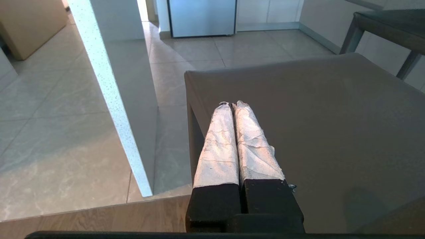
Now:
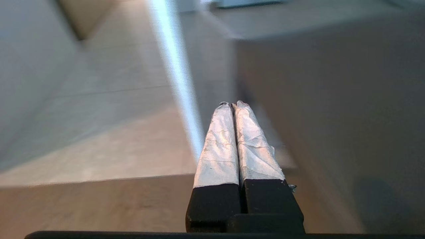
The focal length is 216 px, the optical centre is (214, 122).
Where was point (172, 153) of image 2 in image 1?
[114, 181]
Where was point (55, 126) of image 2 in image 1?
out of view
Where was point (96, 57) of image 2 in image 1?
[35, 80]
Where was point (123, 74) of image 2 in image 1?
[65, 98]
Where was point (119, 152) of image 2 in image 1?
[53, 183]
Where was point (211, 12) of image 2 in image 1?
[164, 41]
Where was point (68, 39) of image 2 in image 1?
[0, 59]
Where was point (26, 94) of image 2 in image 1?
out of view
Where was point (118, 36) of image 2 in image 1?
[63, 58]
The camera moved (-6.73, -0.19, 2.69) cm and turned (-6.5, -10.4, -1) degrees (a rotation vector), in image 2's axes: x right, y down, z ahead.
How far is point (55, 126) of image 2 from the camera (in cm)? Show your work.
Same point in image 1: out of view, so can't triangulate
Depth ≈ 115.2 cm
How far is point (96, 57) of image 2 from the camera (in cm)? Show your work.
Same point in image 1: (35, 80)
Lens distortion: small
Without the rotation = (35, 80) rotated by (6.5, 10.4, 1) degrees = (90, 58)
Shift in x = 90 − 96 = -6 px, too small to triangulate
Depth ≈ 164.9 cm
